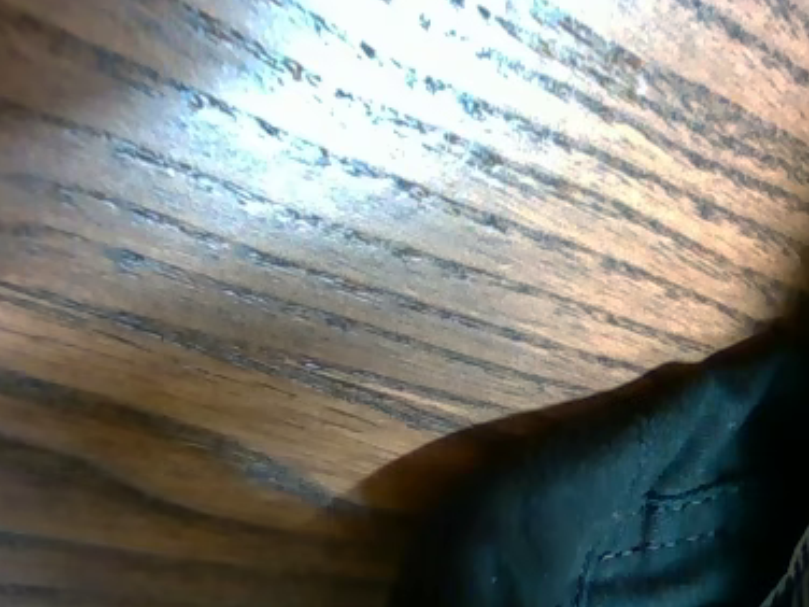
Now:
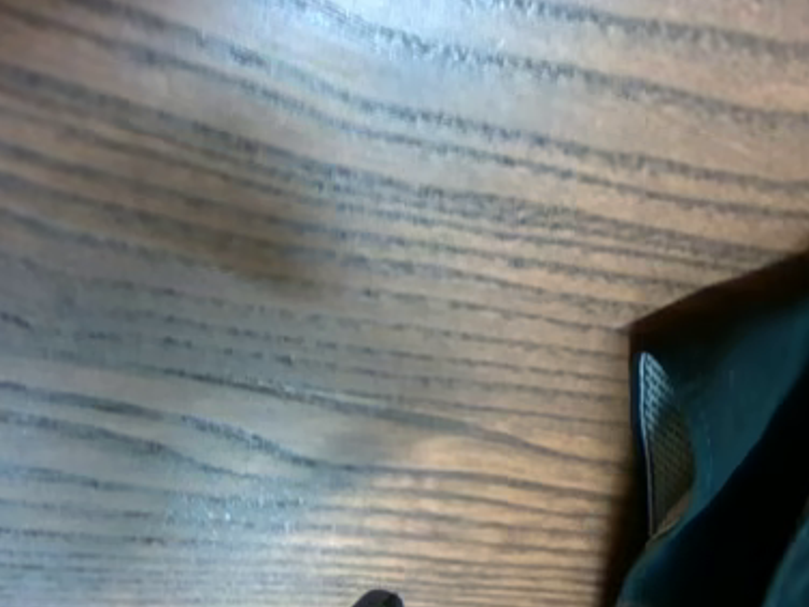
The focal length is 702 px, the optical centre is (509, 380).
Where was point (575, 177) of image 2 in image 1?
[807, 85]
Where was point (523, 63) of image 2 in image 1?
out of view
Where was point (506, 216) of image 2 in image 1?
[708, 129]
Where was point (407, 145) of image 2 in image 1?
out of view
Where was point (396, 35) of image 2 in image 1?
out of view
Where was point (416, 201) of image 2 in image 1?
[593, 73]
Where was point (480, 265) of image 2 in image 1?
[655, 205]
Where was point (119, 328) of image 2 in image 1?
[32, 223]
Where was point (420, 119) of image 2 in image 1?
out of view
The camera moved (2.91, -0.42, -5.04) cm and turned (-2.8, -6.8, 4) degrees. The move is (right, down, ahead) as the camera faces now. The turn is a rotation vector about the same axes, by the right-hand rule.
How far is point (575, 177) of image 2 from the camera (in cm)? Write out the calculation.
In image 1: (807, 85)
Lens distortion: small
Without the rotation = (807, 85) rotated by (2.8, 6.8, -4) degrees = (895, -1)
Disparity in x = 895 - 575 = 320 px
Pixels from centre = 895 - 509 = 386 px
Depth = (focal length * move right - pixels from centre * move ahead) / disparity = (702 * 2.91 - 386 * (-5.04)) / 320 = (2042.82 - (-1945.44)) / 320 = 3988.26 / 320 = 12.5 cm
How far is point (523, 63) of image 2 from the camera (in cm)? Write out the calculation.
In image 1: out of view, so can't triangulate
Depth by eye ~ 11.1 cm
